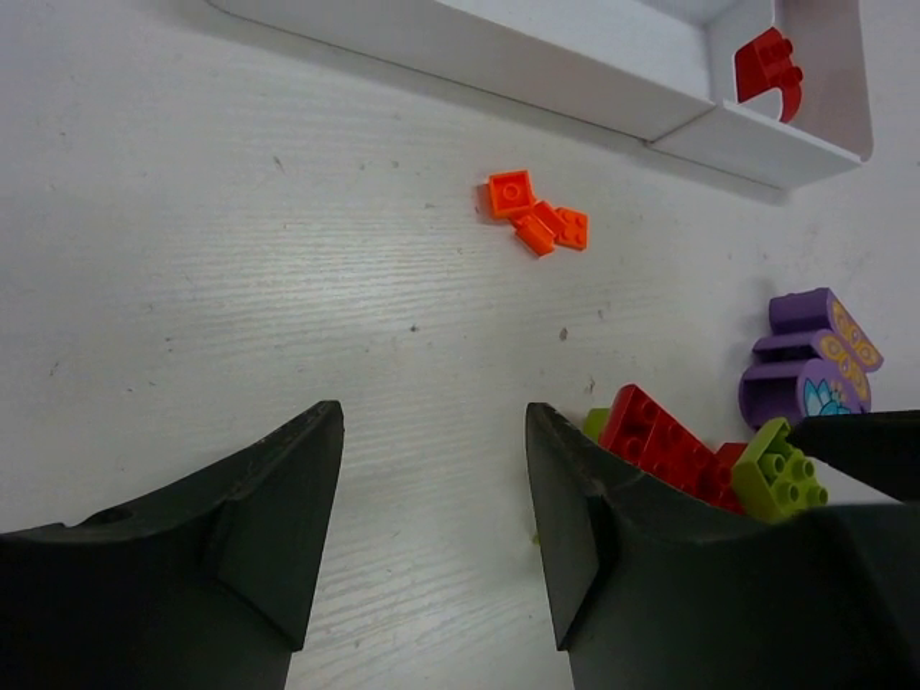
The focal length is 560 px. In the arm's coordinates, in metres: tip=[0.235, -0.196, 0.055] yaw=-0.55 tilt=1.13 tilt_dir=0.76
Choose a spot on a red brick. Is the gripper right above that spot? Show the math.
Red brick: pixel (661, 439)
Where the gripper would land: (373, 422)
Offset right in the picture ≈ 0.100 m
Offset up in the picture ≈ -0.006 m
Picture right, in the arm's axes = (cos(yaw), sin(yaw)) = (cos(-0.55), sin(-0.55)) = (0.853, -0.523)
Picture up, in the arm's axes = (-sin(yaw), cos(yaw)) = (0.523, 0.853)
Move = offset right · picture right + offset up · picture up = 0.100 · (0.853, -0.523) + (-0.006) · (0.523, 0.853) = (0.082, -0.057) m
Target = tip + move = (0.235, -0.196) + (0.082, -0.057) = (0.317, -0.253) m
Distance to move = √(0.082² + (-0.057)²) = 0.100 m
Lined up (within 0.02 m)? 0.100 ≥ 0.02, so no
